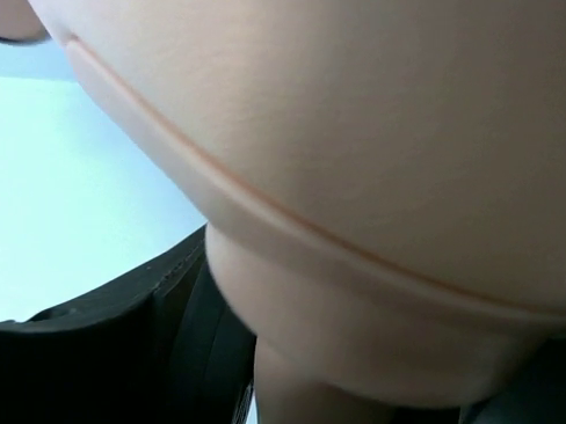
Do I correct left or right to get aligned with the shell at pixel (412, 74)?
right

